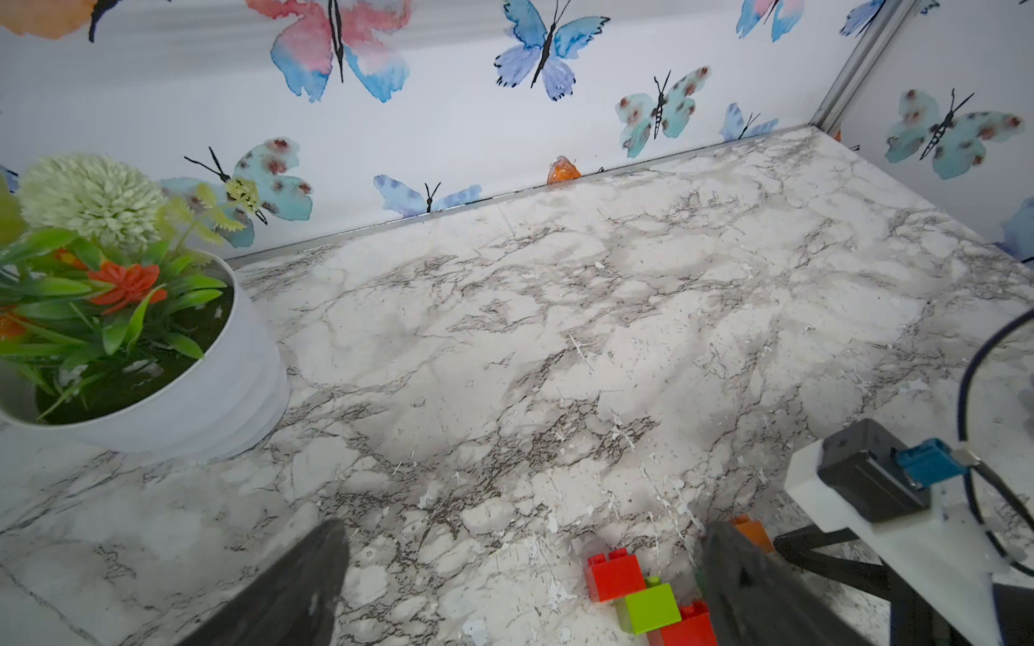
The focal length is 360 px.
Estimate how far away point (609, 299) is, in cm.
40.2
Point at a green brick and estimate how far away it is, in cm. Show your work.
Position in the image: (648, 611)
Edge pixels: (617, 615), (674, 596)
Apparent span = sqrt((674 - 617)^2 + (615 - 596)^2) = 60 px
Actual span ≈ 3.8 cm
Depth = focal length * actual span / apparent span = 360 * 3.8 / 60 = 22.8 cm
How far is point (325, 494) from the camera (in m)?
0.28
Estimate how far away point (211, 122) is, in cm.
34.5
